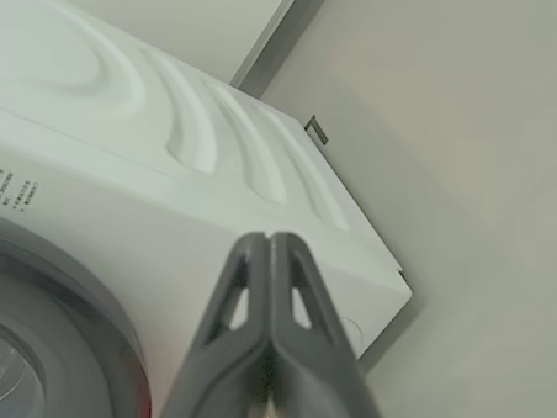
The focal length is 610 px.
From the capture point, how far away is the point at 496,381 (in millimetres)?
510

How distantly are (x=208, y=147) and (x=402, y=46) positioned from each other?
1.028 feet

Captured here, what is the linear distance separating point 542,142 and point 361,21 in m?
0.442

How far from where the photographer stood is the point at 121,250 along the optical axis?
19.09 inches

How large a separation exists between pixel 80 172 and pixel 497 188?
1.238 feet

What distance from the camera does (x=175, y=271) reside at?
0.510 metres

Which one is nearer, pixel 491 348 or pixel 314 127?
pixel 491 348

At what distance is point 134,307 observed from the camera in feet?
1.708

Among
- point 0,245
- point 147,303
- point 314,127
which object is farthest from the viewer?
point 314,127

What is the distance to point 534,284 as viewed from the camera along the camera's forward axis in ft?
1.663

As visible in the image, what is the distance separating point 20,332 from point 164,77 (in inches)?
15.72

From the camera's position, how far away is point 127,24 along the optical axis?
976 millimetres

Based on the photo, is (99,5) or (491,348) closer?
(491,348)

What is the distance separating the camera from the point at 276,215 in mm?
588

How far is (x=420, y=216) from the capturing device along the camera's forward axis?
2.149ft

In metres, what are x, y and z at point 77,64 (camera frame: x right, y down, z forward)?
(-0.213, -0.150, 0.626)

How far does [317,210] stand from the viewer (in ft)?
2.188

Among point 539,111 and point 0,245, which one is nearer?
point 0,245

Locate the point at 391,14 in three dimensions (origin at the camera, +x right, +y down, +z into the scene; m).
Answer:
(0.152, -0.265, 0.847)

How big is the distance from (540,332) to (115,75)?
1.650ft

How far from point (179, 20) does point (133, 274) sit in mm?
616

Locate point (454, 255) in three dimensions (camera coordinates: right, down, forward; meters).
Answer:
(0.170, 0.047, 0.595)

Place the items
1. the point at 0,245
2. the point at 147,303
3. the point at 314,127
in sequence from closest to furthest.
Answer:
the point at 0,245
the point at 147,303
the point at 314,127
